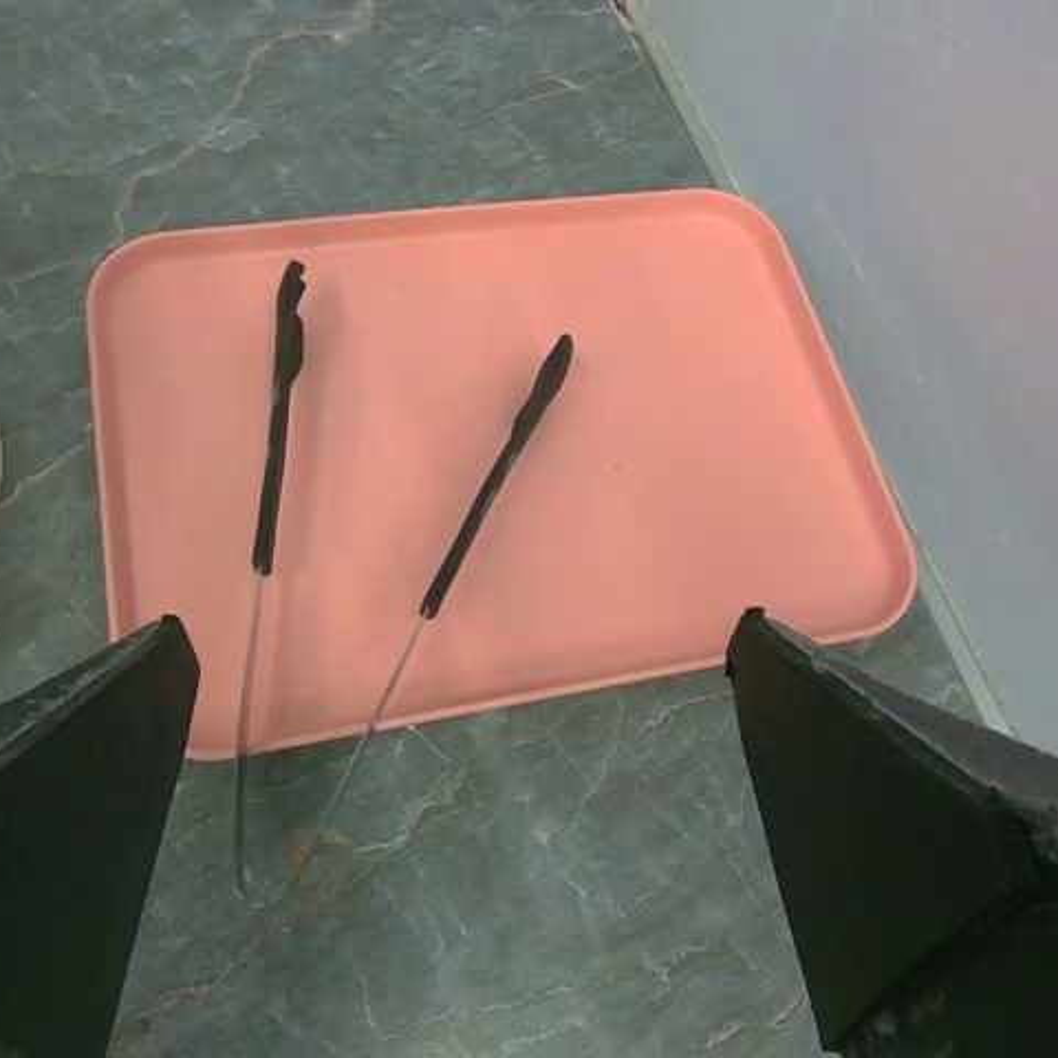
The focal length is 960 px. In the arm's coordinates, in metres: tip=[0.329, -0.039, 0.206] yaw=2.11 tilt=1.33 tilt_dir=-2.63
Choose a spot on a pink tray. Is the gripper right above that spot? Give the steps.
Pink tray: pixel (693, 505)
Going straight down, the gripper lands at: (399, 825)
Offset right in the picture ≈ 0.114 m
Offset up in the picture ≈ 0.126 m
Picture right, in the arm's axes = (cos(yaw), sin(yaw)) = (cos(2.11), sin(2.11)) = (-0.513, 0.858)
Picture up, in the arm's axes = (-sin(yaw), cos(yaw)) = (-0.858, -0.513)
Move = offset right · picture right + offset up · picture up = 0.114 · (-0.513, 0.858) + 0.126 · (-0.858, -0.513) = (-0.167, 0.033) m
Goal = tip + move = (0.329, -0.039) + (-0.167, 0.033) = (0.162, -0.006) m
Length of the move = √((-0.167)² + 0.033²) = 0.170 m
Lined up (within 0.02 m)? 0.170 ≥ 0.02, so no
